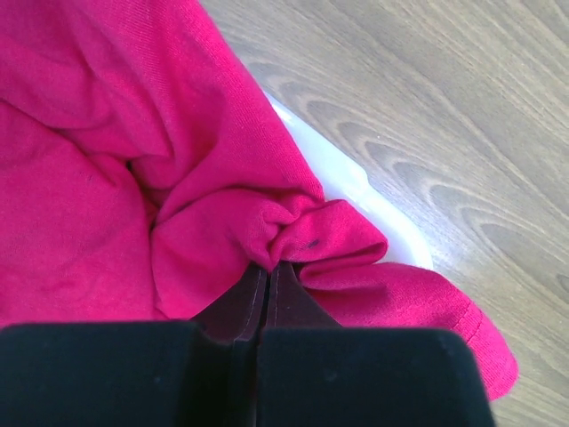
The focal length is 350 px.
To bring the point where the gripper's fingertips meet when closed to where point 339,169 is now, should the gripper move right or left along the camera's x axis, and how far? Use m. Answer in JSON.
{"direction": "right", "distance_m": 0.027}

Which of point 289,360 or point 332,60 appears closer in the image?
point 289,360

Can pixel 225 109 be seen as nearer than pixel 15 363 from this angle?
No

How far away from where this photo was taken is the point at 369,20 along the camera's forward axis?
0.230 meters

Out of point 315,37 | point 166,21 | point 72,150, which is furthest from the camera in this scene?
point 315,37

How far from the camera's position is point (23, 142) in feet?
0.482

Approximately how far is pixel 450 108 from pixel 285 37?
0.129 meters

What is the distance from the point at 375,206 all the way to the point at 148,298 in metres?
0.118

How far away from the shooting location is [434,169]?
0.853 ft

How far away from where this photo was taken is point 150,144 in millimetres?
140

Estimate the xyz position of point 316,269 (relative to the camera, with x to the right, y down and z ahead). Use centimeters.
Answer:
(1.2, 2.0, 13.4)

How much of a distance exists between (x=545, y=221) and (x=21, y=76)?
14.08 inches

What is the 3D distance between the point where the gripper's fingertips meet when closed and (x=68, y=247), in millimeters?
92

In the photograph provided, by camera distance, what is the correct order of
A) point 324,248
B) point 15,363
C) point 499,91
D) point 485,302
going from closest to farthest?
point 15,363 → point 324,248 → point 499,91 → point 485,302

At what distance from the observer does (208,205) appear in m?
0.143

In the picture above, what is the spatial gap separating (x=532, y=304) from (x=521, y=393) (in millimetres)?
90

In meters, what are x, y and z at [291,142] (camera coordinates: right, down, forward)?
(0.002, -0.026, 0.122)

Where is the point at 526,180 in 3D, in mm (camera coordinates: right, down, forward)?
(193, -30, 276)

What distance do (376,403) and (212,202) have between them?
0.120 meters

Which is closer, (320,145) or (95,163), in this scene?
(320,145)

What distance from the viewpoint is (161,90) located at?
4.46 inches

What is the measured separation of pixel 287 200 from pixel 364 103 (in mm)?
143

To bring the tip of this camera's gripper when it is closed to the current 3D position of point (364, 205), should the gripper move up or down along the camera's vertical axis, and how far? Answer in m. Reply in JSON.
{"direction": "up", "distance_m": 0.024}

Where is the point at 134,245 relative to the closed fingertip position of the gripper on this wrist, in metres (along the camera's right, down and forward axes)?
(-0.066, -0.006, 0.016)

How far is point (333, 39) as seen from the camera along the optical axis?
0.748 feet

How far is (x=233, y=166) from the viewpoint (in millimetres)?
128

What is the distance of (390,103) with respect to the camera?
244mm
